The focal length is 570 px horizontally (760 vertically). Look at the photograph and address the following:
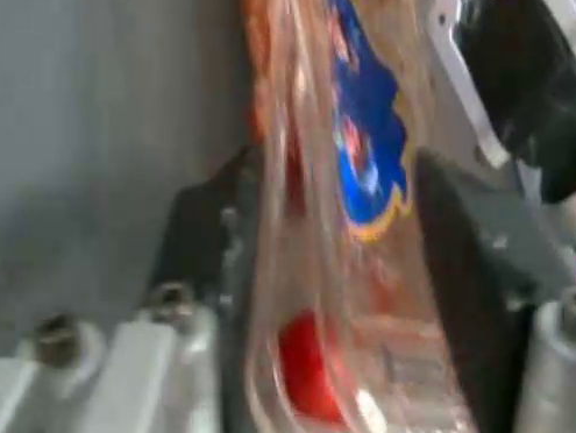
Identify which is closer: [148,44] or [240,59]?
[148,44]

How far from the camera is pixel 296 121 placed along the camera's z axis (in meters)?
0.13

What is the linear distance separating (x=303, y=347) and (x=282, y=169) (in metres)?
0.03

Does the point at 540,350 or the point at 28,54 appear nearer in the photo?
the point at 540,350

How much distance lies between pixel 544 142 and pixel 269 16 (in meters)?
0.08

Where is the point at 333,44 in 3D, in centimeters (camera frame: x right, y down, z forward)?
(1.2, -3.3, 14.4)

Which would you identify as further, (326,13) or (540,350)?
(326,13)

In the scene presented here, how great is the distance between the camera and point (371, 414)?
5.03 inches

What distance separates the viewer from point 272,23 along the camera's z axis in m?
0.14

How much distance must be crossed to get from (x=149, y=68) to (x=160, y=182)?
24 mm

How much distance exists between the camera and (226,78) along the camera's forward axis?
17.0cm

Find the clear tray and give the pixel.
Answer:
(341, 157)

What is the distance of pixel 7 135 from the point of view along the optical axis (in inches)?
4.32

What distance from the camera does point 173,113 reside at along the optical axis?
149 millimetres

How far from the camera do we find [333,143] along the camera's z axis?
13.7cm

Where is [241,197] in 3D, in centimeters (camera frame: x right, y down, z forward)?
(-0.9, -0.3, 10.9)

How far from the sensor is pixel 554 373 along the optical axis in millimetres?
80

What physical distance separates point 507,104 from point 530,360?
9.0cm
